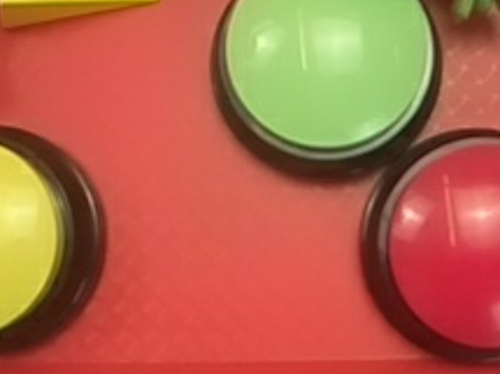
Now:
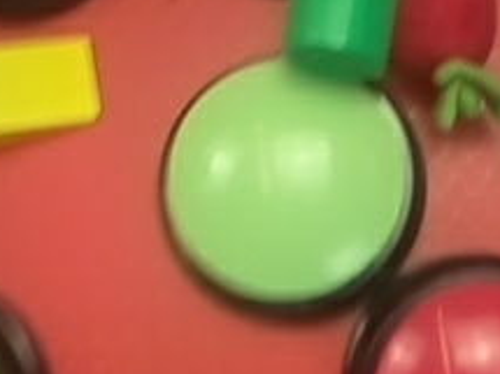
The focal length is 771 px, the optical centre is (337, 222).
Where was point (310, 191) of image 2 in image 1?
[345, 63]
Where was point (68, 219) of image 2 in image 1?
[127, 86]
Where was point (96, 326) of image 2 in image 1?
[147, 179]
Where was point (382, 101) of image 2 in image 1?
out of view
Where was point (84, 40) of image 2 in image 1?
out of view
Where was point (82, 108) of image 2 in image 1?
out of view
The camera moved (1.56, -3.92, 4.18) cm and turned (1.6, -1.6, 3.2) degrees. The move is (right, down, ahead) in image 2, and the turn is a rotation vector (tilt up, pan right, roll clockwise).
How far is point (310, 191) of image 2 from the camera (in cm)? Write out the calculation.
In image 1: (345, 63)
Lens distortion: small
With the camera's turn undone = (345, 63) rotated by (-1.6, 1.6, -3.2) degrees = (358, 84)
Disparity in y = 84 − 191 = -107 px
Pixels from centre = 84 − 222 = -138 px
Depth = (focal length × move down − pixels from centre × move ahead) / disparity = (771 × (-3.92) − (-138) × 4.18) / (-107) = (-3022.32 − (-576.84)) / (-107) = -2445.48 / (-107) = 22.9 cm
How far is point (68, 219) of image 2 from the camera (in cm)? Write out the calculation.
In image 1: (127, 86)
Lens distortion: small
With the camera's turn undone = (127, 86) rotated by (-1.6, 1.6, -3.2) degrees = (144, 120)
Disparity in y = 120 − 219 = -99 px
Pixels from centre = 120 − 222 = -102 px
Depth = (focal length × move down − pixels from centre × move ahead) / disparity = (771 × (-3.92) − (-102) × 4.18) / (-99) = (-3022.32 − (-426.36)) / (-99) = -2595.96 / (-99) = 26.2 cm
